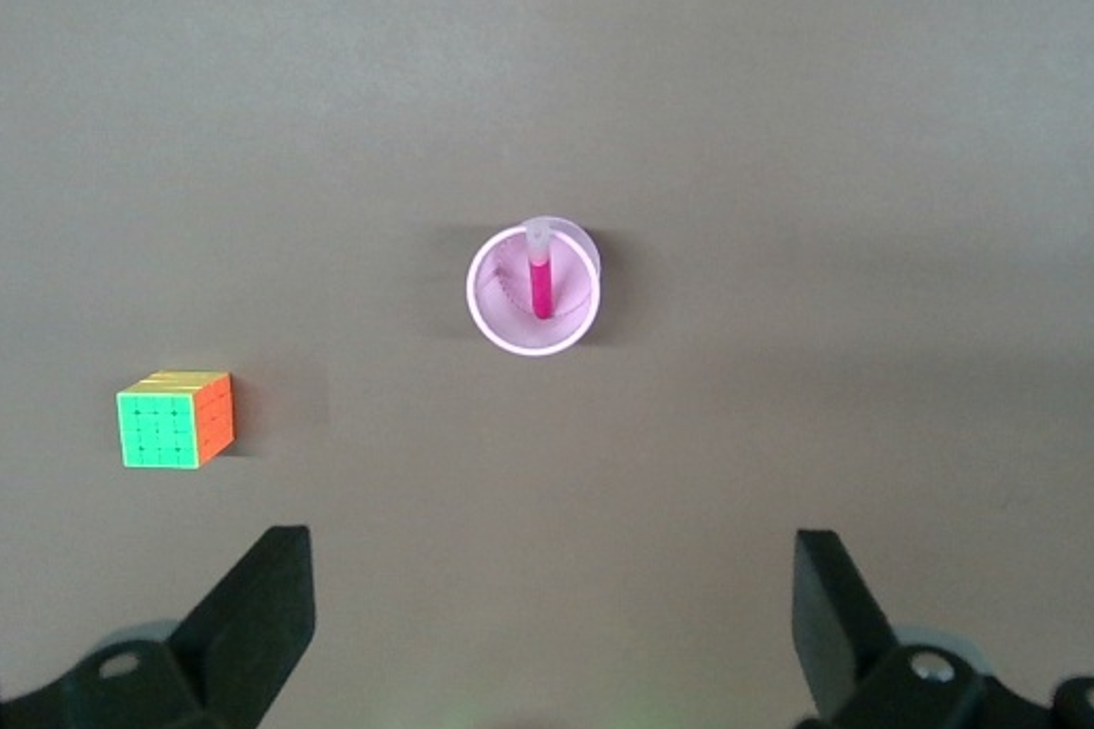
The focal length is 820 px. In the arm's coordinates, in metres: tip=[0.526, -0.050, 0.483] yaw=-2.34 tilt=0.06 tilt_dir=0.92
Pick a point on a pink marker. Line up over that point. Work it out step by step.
Pink marker: pixel (537, 229)
Spot straight below the gripper: (628, 290)
Offset right in the picture ≈ -0.060 m
Offset up in the picture ≈ 0.053 m
Picture right, in the arm's axes = (cos(yaw), sin(yaw)) = (cos(-2.34), sin(-2.34)) = (-0.696, -0.718)
Picture up, in the arm's axes = (-sin(yaw), cos(yaw)) = (0.718, -0.696)
Move = offset right × picture right + offset up × picture up = -0.060 × (-0.696, -0.718) + 0.053 × (0.718, -0.696) = (0.080, 0.006) m
Target = tip + move = (0.526, -0.050) + (0.080, 0.006) = (0.606, -0.044) m
Length of the move = √(0.080² + 0.006²) = 0.080 m
Already lined up (within 0.02 m)? 0.080 ≥ 0.02, so no
